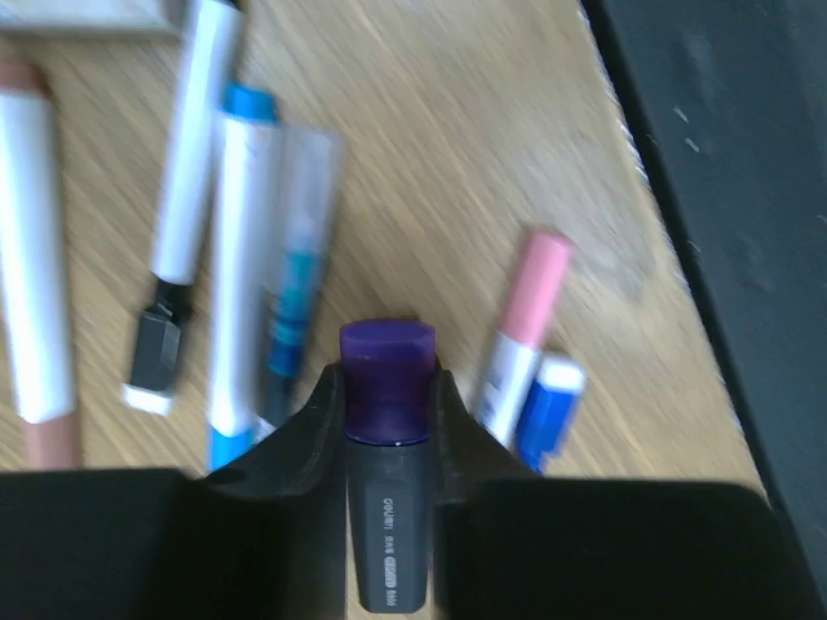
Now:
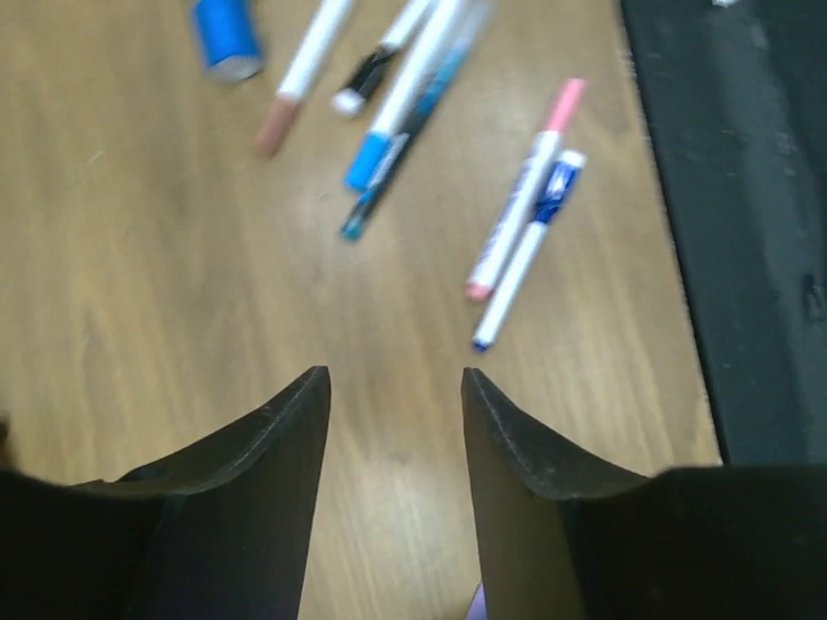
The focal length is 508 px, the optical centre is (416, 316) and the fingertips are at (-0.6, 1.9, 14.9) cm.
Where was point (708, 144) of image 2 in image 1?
[794, 249]
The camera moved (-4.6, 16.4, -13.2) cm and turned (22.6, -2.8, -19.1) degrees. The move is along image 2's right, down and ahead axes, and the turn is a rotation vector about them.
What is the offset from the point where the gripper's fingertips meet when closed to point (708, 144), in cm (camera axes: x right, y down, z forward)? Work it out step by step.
Match in image 1: (794, 249)
Lens distortion: small
Corrected for the turn = (794, 249) rotated by (-22.6, 2.8, 19.1) degrees = (832, 602)
Parallax in y = 602 - 144 = 458 px
Pixels from centre = 602 - 316 = 286 px
Depth = (focal length * move down - pixels from centre * move ahead) / parallax = (508 * 16.4 - 286 * (-13.2)) / 458 = (8331.2 - (-3775.2)) / 458 = 12106.4 / 458 = 26.4 cm
Right of the camera ≈ 15.4 cm
Down from the camera ≈ -9.1 cm
Offset = (right, down, depth) - fingertips = (15.4, -9.1, 26.4) - (-0.6, 1.9, 14.9) = (16.0, -11.0, 11.5) cm
Between the fingers? no
